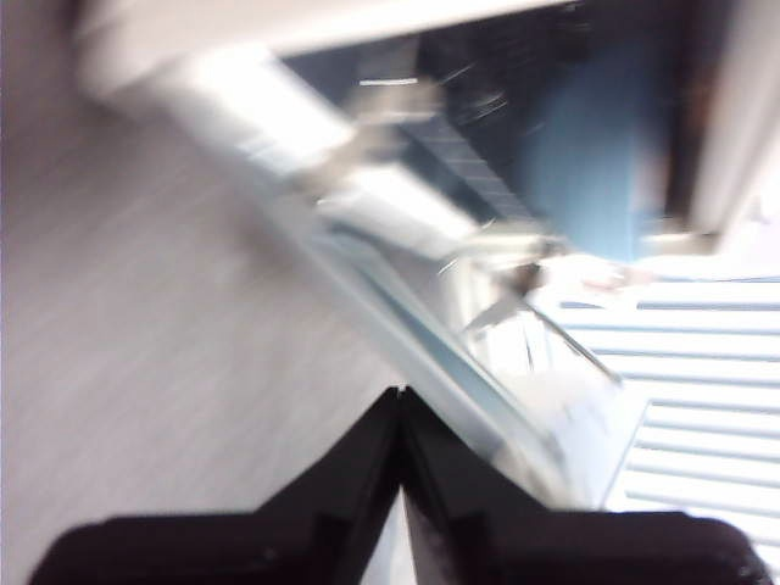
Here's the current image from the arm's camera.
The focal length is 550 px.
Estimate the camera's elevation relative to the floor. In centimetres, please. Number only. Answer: 17.6
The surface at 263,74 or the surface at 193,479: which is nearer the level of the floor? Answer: surface at 193,479
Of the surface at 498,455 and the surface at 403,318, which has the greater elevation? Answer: surface at 498,455
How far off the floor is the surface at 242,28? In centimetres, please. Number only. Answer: 7.8
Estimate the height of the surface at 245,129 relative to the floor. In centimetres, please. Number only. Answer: 3.6
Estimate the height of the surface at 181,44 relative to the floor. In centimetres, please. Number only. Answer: 5.9
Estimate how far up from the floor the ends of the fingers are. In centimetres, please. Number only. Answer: 12.3
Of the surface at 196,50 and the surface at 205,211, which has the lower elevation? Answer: surface at 205,211
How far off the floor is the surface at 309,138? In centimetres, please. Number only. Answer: 4.9
